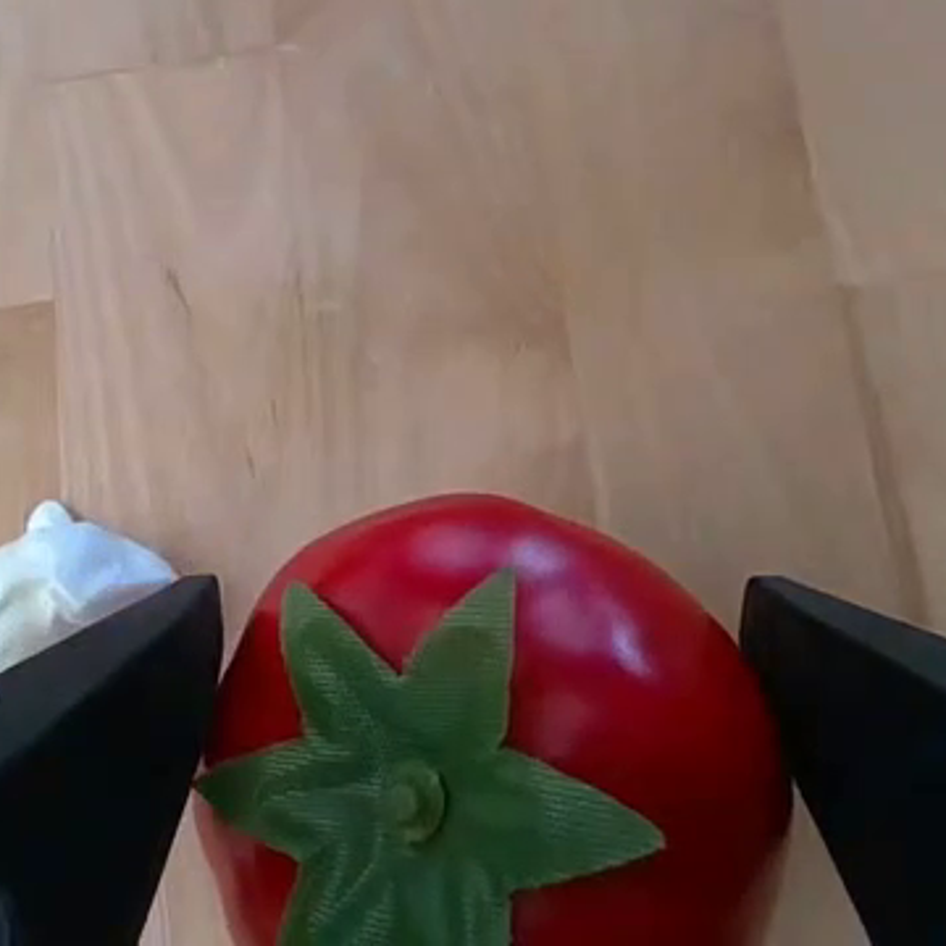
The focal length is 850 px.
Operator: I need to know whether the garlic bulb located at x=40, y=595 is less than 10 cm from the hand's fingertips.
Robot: yes
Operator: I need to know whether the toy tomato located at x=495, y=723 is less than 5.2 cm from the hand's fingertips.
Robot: yes
